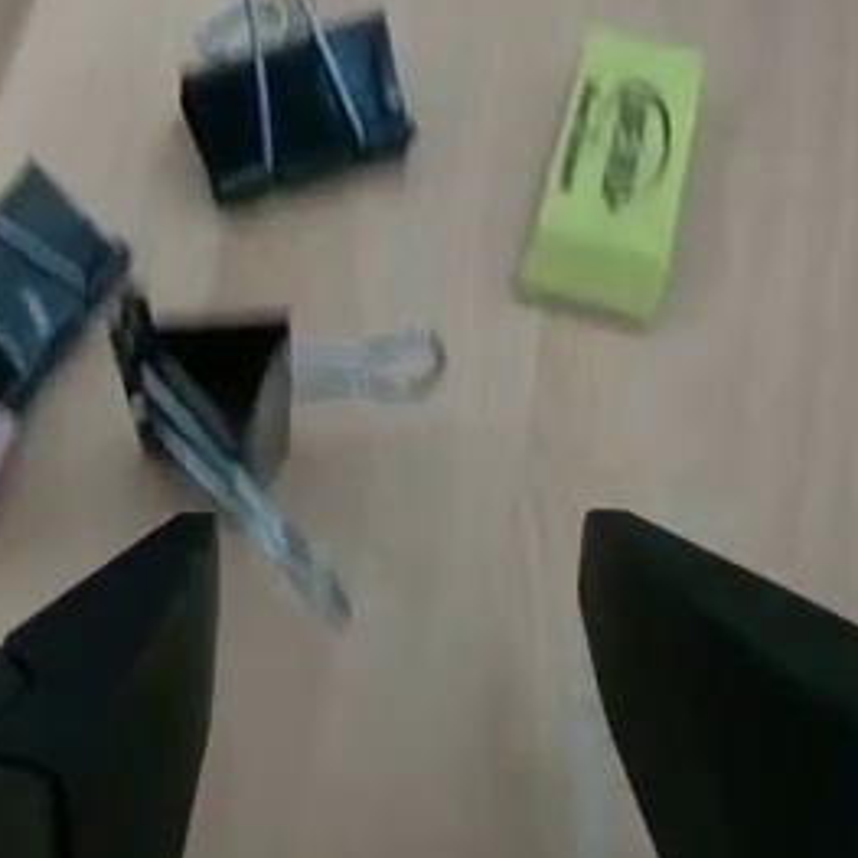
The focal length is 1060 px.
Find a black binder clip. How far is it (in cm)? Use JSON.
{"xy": [295, 102], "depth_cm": 16.0}
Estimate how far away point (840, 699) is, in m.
0.06
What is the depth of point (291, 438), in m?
0.15
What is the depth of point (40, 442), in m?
0.15
